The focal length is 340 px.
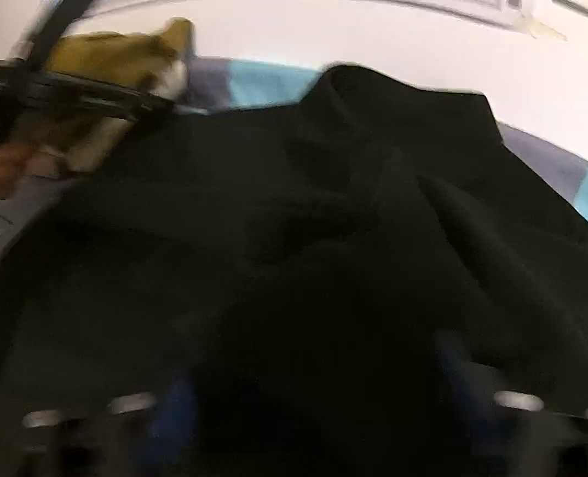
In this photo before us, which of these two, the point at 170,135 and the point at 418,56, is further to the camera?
the point at 418,56

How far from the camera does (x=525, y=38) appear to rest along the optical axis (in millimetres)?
212

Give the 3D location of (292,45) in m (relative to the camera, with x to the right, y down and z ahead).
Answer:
(-0.006, -0.225, 0.345)

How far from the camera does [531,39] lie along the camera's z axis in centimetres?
20.9

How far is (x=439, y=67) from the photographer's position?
10.98 inches

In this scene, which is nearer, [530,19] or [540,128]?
[530,19]

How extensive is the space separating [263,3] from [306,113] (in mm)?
180

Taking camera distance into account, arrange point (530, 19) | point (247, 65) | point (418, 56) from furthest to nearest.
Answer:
1. point (247, 65)
2. point (418, 56)
3. point (530, 19)

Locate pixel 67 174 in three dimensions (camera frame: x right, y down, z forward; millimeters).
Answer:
(-237, -68, 289)

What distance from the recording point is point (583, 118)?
0.721 ft

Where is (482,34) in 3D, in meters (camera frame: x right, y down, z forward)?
(0.170, -0.193, 0.234)

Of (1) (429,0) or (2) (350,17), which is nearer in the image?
(1) (429,0)

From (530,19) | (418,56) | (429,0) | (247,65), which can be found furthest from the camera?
(247,65)

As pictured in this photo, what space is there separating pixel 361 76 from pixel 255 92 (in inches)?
5.73

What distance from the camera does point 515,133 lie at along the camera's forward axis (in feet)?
0.878

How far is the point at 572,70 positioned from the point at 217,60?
417mm

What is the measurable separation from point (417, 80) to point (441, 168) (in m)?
0.135

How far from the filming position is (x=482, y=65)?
25.3cm

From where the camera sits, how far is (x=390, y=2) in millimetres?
260

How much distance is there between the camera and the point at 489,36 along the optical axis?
9.13 inches

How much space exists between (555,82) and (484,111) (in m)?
0.087

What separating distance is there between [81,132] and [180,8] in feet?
0.813

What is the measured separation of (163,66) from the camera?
0.353 m
